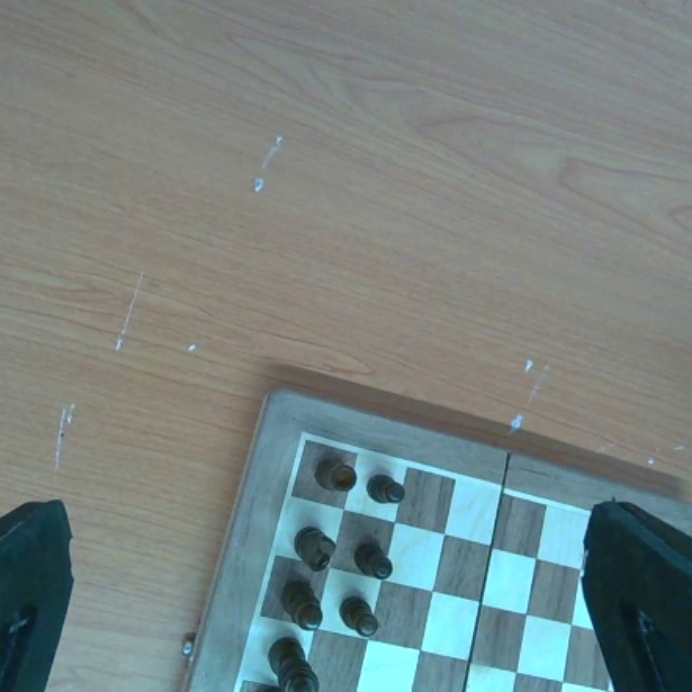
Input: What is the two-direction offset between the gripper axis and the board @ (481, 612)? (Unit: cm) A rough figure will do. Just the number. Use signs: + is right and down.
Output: (+8, +22)
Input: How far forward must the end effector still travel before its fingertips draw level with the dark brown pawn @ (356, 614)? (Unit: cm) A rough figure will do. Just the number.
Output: 14
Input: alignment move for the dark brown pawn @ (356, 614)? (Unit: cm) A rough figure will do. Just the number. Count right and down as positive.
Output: (+1, +19)
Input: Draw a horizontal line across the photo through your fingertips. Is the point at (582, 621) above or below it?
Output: below
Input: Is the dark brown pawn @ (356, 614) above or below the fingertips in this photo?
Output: below
